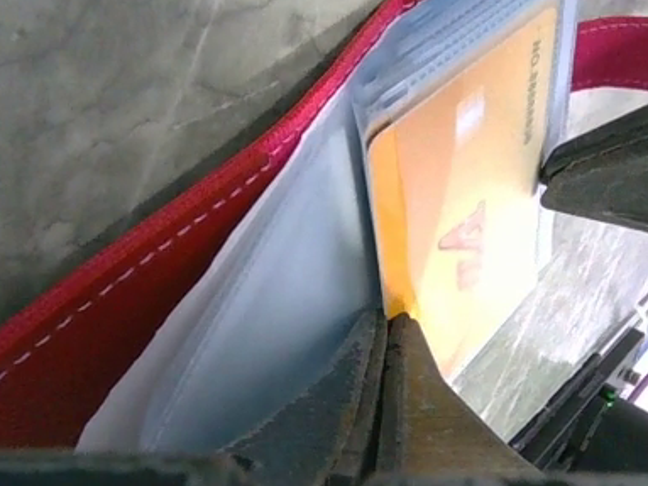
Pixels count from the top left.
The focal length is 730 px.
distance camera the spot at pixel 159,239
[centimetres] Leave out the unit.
10.0
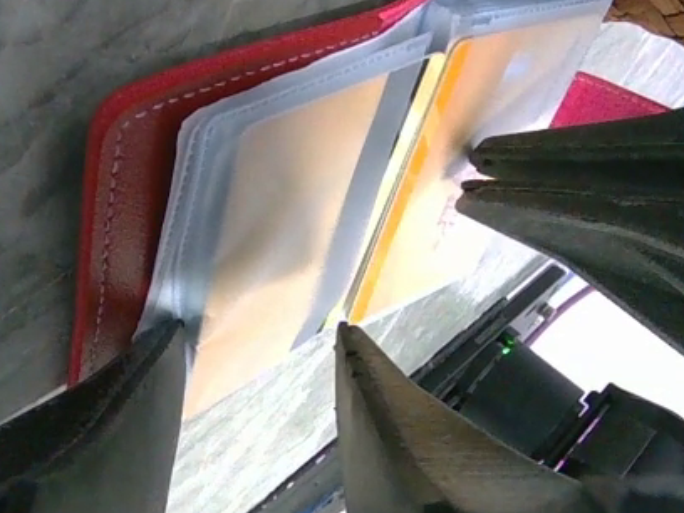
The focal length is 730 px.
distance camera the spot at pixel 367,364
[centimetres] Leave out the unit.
11.5
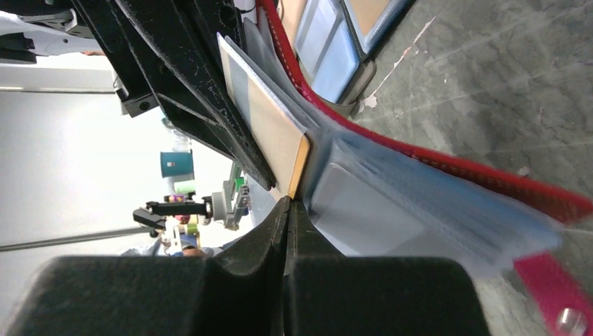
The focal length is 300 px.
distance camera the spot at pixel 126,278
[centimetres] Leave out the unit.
3.2
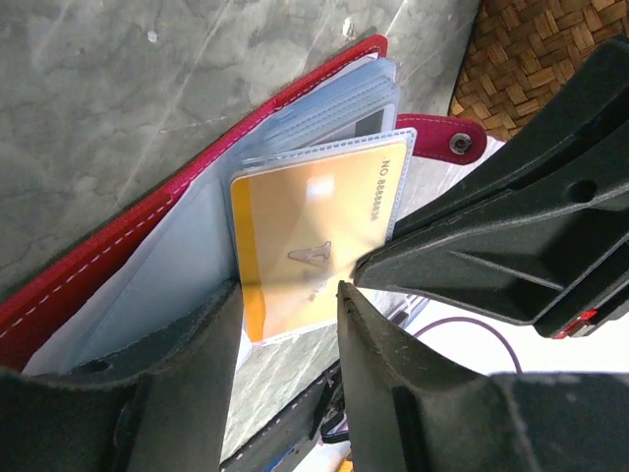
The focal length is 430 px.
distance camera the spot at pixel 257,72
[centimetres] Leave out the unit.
11.2
